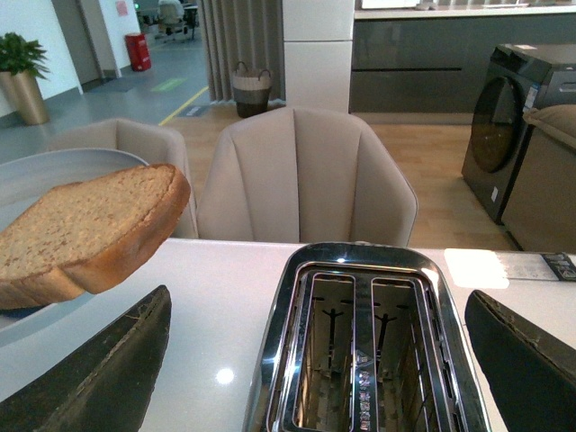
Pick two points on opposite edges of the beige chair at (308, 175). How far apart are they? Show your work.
True span ≈ 44.9 cm
Endpoints: (209, 172), (405, 178)
Apparent span = sqrt((405 - 209)^2 + (178 - 172)^2) = 196 px
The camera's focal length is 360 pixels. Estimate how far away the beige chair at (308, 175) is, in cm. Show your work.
Depth = focal length * true span / apparent span = 360 * 44.9 / 196 = 82.5 cm
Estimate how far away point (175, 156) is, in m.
0.791
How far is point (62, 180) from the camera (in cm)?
31.6
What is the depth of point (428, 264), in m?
0.339
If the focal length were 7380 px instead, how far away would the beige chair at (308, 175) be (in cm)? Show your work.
Depth = focal length * true span / apparent span = 7380 * 44.9 / 196 = 1690.6 cm
